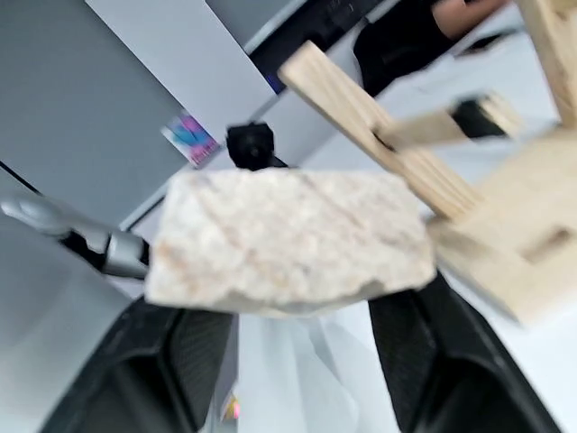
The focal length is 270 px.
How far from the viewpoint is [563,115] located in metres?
0.257

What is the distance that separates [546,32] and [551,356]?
0.813 feet

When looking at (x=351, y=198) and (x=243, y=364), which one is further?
(x=243, y=364)

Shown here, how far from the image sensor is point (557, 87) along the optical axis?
23.9cm

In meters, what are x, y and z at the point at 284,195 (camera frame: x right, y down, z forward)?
(-0.002, -0.008, 0.060)

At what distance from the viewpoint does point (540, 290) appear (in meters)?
0.188

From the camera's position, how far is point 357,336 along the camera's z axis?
0.857 feet

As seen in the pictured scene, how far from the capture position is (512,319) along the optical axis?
18.8cm

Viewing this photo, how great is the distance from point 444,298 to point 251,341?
0.346 meters

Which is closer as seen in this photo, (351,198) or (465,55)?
(351,198)

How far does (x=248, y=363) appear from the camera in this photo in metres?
0.338

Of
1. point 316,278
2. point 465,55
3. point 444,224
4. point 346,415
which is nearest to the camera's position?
point 316,278

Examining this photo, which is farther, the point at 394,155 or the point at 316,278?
the point at 394,155

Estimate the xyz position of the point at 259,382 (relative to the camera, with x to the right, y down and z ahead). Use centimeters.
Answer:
(-3.6, 17.0, 30.4)

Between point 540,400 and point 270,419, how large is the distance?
266 millimetres

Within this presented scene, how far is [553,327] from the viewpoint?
0.556 ft

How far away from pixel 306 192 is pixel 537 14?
0.970ft

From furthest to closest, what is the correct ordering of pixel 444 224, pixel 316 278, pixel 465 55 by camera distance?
1. pixel 465 55
2. pixel 444 224
3. pixel 316 278

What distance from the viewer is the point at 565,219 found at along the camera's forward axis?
20.8cm

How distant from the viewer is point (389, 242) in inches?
2.34

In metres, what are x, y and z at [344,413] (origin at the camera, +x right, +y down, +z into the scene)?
(0.042, 0.146, 0.218)

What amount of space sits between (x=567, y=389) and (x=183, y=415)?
7.81 inches

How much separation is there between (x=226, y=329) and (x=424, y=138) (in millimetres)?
186
